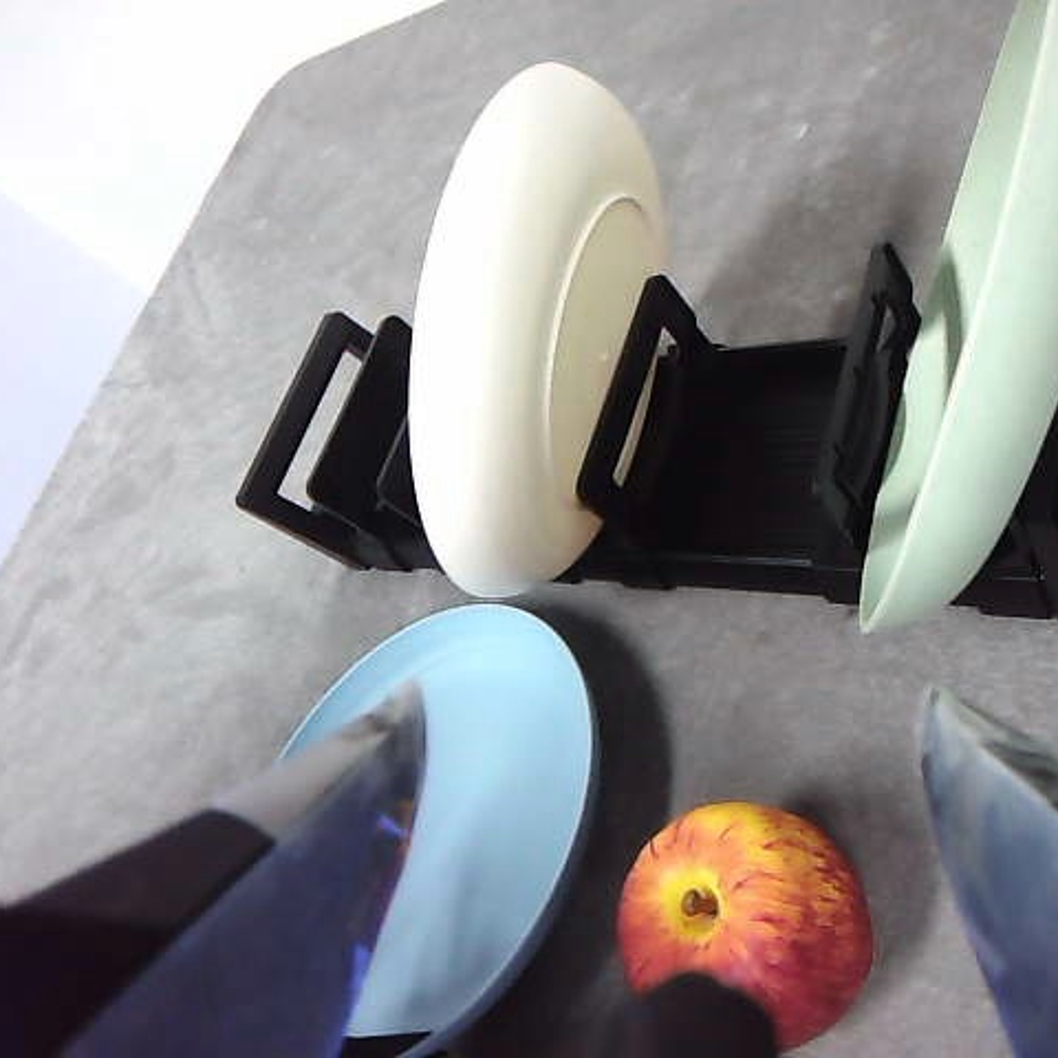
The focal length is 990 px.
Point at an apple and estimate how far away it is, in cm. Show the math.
Position in the image: (748, 915)
Edges: (631, 868), (871, 963)
Apparent size = √((871 − 631)² + (963 − 868)²) = 258 px
Actual size ≈ 7.7 cm
Distance from the camera = focal length × actual size ÷ apparent size = 990 × 7.7 ÷ 258 = 29.5 cm
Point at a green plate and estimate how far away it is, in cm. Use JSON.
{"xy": [992, 307], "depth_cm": 20.5}
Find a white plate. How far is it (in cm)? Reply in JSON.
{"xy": [532, 331], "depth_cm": 30.9}
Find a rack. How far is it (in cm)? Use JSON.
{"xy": [726, 474], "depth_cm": 44.0}
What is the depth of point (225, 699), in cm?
56.1
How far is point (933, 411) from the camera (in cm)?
38.1
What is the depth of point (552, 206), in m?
0.31
